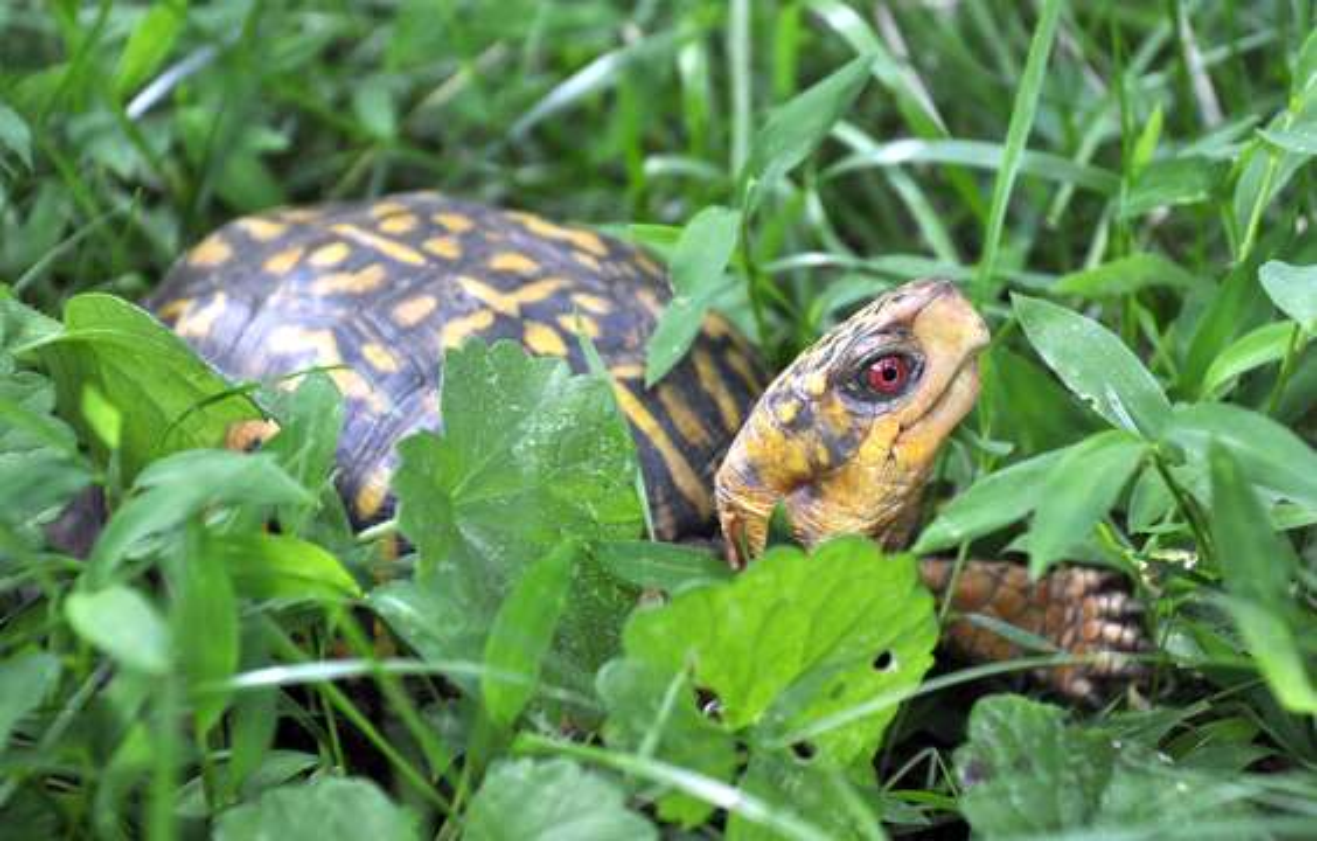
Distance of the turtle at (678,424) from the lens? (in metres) Depth: 0.419 metres.
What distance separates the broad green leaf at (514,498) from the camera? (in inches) Maybe 13.4 inches.
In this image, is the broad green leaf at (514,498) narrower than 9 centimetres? Yes.
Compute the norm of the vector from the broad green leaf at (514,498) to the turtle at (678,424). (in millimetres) Somewhere around 83 millimetres.
